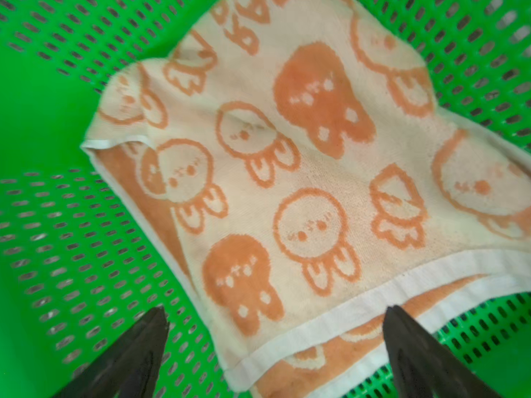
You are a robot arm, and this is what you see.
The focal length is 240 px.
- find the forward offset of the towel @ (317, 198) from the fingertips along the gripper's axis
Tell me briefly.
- Roughly 7.0 centimetres ahead of the tips.
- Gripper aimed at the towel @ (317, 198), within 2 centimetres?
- No.
